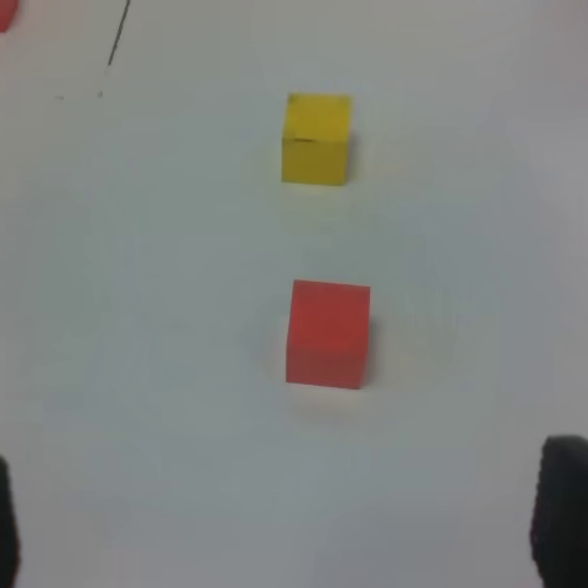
does the gripper's pointing line pass within 50mm of the red cube located at (328, 335) Answer: no
In which lateral direction, left or right, does the yellow cube located at (316, 137) sit relative to the gripper? Answer: right
Measured only along the gripper's pointing direction, how far away from the fingertips is the yellow cube located at (316, 137)? (in millimetres) Digits only. Answer: 351
